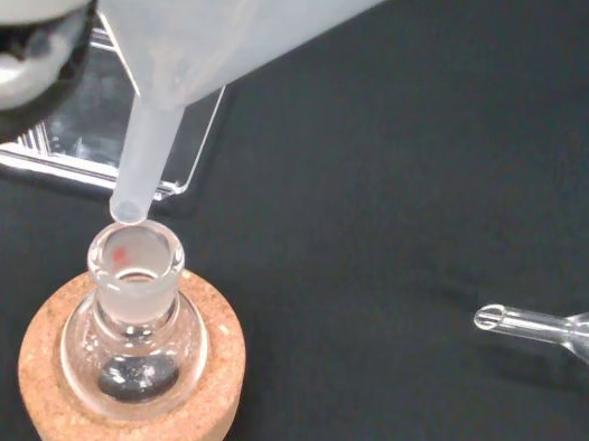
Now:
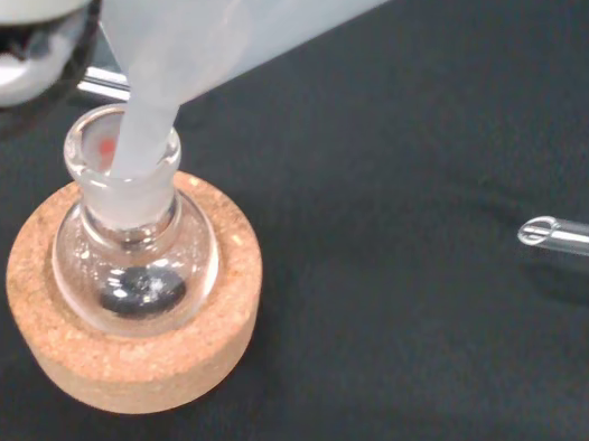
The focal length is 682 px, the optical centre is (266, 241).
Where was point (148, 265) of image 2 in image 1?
[147, 355]
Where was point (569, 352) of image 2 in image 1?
[518, 428]
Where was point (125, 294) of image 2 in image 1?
[124, 381]
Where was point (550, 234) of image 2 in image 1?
[501, 320]
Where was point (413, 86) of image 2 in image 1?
[381, 180]
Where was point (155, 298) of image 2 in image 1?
[150, 383]
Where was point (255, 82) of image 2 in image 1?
[240, 175]
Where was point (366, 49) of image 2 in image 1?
[340, 145]
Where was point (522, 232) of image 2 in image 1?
[477, 318]
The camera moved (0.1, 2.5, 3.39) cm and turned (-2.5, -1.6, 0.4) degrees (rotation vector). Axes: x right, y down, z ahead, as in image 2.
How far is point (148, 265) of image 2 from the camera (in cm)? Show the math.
Match in image 1: (147, 355)
Lens distortion: small
Corrected for the turn = (147, 355) rotated by (2.5, 1.6, -0.4) degrees = (168, 325)
Shift in y = 325 - 265 = 60 px
Pixels from centre = 325 - 241 = 84 px
Depth = (focal length · move down - pixels from centre · move ahead) / shift = (682 · 2.5 - 84 · 3.39) / 60 = (1705 - 284.76) / 60 = 1420.24 / 60 = 23.7 cm
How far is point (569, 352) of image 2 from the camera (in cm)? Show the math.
Match in image 1: (518, 428)
Lens distortion: small
Corrected for the turn = (518, 428) rotated by (2.5, 1.6, -0.4) degrees = (538, 396)
Shift in y = 396 - 352 = 44 px
Pixels from centre = 396 - 241 = 155 px
Depth = (focal length · move down - pixels from centre · move ahead) / shift = (682 · 2.5 - 155 · 3.39) / 44 = (1705 - 525.45) / 44 = 1179.55 / 44 = 26.8 cm
